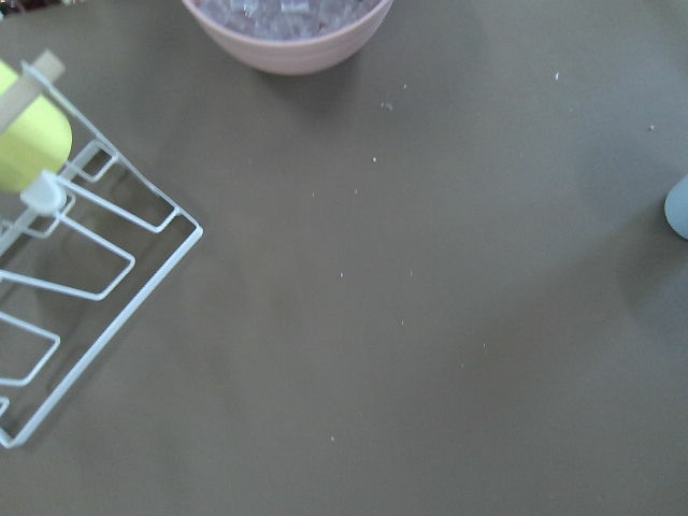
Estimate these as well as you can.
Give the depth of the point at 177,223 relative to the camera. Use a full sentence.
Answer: From where the picture was taken, the point at 177,223 is about 44.6 cm away.
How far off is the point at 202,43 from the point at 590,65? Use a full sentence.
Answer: The distance separating the point at 590,65 and the point at 202,43 is roughly 37.9 cm.
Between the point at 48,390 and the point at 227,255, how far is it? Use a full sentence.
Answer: The vector from the point at 227,255 to the point at 48,390 has a length of 18.3 cm.
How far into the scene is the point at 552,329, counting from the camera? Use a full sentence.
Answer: The z-distance from the camera to the point at 552,329 is 42.4 cm.
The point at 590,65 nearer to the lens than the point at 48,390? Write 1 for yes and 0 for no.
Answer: 0
